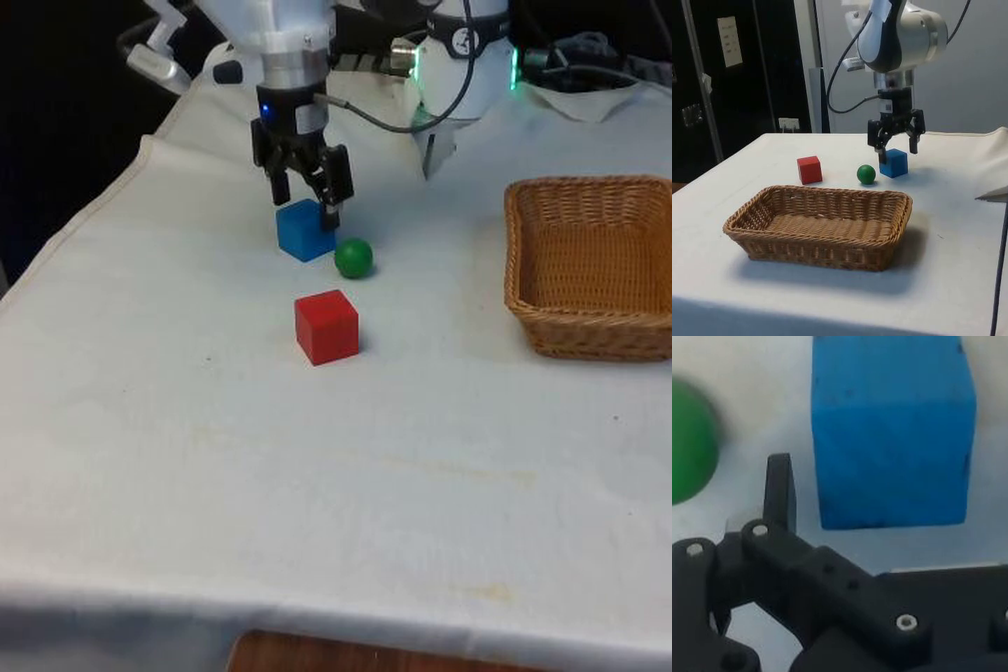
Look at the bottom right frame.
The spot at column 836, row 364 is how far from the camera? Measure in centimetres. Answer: About 23.9 centimetres
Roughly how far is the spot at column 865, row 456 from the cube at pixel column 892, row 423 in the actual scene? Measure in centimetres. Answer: About 1.4 centimetres
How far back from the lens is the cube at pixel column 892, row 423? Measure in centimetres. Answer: About 22.3 centimetres
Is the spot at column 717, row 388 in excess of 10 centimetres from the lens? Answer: Yes
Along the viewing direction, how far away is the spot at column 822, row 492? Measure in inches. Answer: About 9.4 inches
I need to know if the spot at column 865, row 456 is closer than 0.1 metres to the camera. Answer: No
